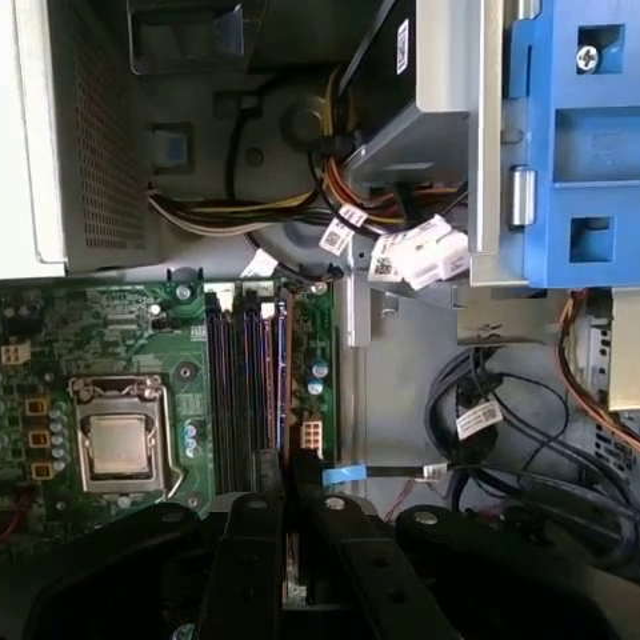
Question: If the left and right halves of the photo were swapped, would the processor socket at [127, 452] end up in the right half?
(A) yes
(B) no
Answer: A

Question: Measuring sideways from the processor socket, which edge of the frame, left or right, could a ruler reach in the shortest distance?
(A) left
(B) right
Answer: A

